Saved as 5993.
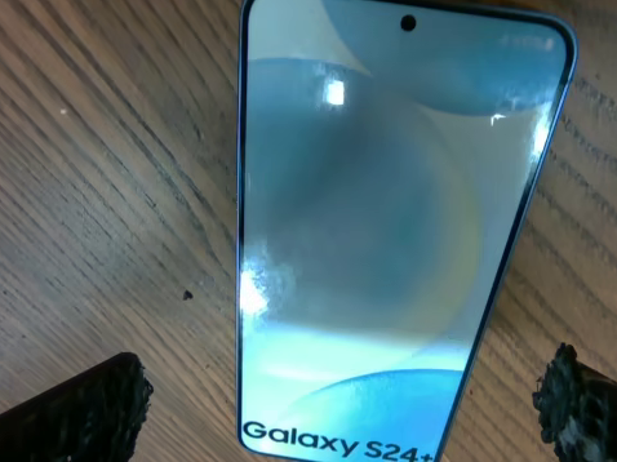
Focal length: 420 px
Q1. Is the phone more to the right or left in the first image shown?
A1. right

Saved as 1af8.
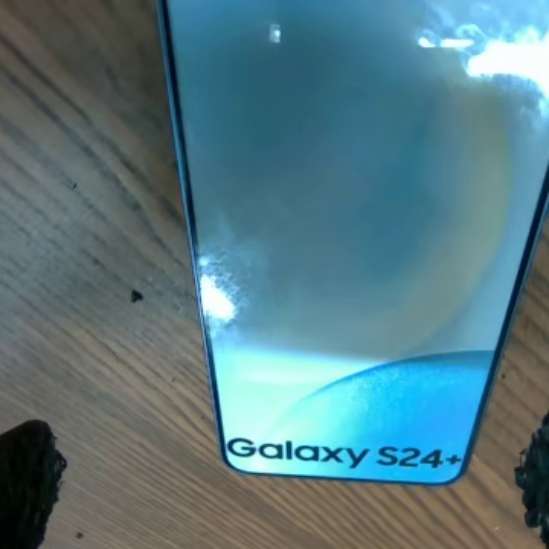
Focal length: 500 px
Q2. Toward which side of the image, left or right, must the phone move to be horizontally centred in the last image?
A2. left

